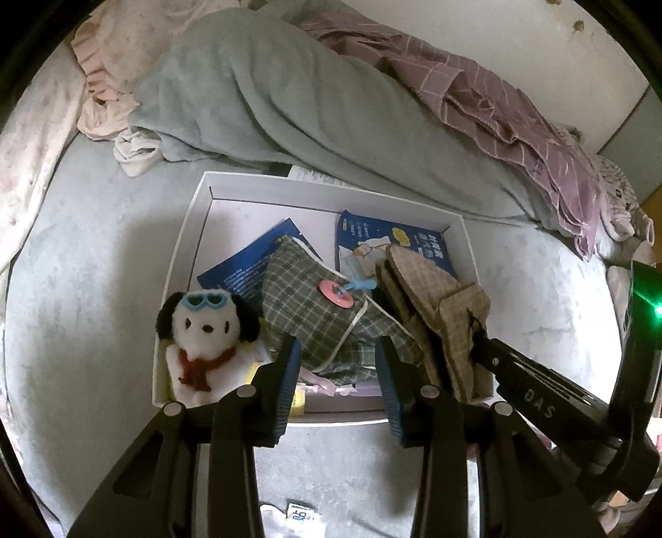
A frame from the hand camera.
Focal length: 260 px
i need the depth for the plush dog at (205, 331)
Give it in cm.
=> 13.0
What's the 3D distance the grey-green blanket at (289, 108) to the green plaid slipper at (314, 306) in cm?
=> 19.8
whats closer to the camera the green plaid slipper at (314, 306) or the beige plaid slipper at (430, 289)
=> green plaid slipper
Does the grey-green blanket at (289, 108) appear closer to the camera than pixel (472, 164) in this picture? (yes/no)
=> Yes.
